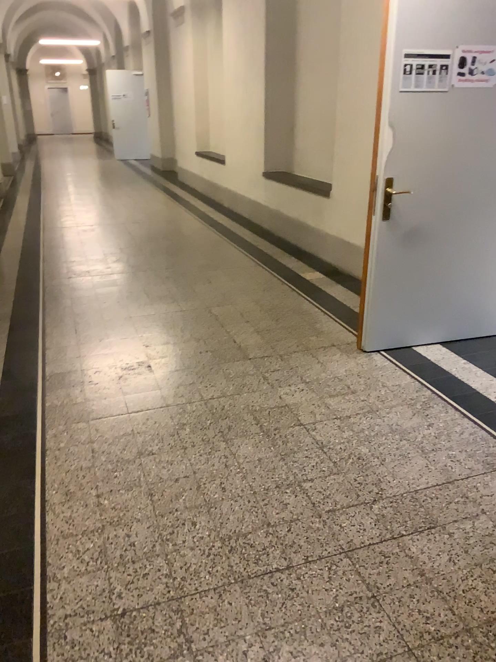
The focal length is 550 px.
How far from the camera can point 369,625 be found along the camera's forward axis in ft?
5.47

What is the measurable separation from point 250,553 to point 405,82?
2.47 metres

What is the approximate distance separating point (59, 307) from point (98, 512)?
240cm

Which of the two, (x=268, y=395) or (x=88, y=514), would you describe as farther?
(x=268, y=395)

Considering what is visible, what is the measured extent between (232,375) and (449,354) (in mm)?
1371

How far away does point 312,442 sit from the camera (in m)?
2.57

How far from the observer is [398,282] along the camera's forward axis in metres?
3.39

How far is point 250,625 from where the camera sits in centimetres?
166

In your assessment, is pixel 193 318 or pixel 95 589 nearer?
pixel 95 589

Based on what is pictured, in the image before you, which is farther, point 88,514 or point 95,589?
point 88,514

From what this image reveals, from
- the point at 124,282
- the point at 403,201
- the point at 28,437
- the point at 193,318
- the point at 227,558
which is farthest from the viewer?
the point at 124,282

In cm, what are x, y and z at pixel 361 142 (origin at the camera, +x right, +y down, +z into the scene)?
(93, -148, 448)

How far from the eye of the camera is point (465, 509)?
7.00 feet

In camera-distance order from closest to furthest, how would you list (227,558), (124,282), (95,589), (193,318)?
(95,589) → (227,558) → (193,318) → (124,282)

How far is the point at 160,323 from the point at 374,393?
1657mm

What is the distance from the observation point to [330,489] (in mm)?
2252

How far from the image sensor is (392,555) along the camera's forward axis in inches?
75.4

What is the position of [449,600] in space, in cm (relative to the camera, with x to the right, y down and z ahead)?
(64, 88, 175)

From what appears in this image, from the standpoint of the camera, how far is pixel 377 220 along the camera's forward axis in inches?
126

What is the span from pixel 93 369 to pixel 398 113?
2.25m

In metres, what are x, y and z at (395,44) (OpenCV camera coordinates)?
(0.77, -1.45, 2.85)

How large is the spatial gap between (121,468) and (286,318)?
196cm

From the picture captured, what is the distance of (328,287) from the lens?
4.61 metres
